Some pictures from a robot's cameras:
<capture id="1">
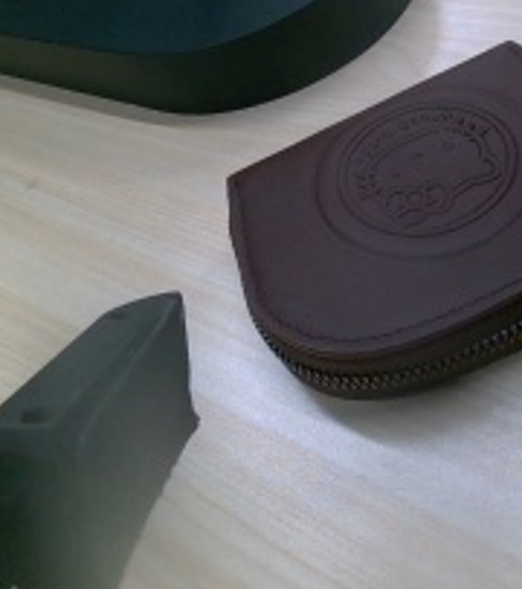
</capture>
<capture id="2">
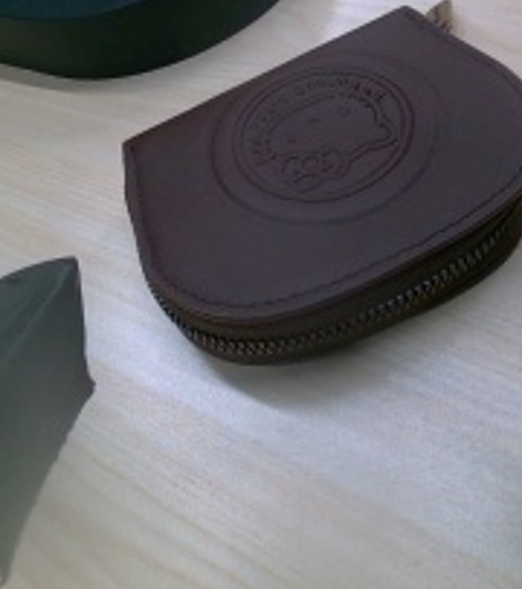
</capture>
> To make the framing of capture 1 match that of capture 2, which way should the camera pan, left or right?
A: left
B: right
B
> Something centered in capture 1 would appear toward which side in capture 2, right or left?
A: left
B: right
A
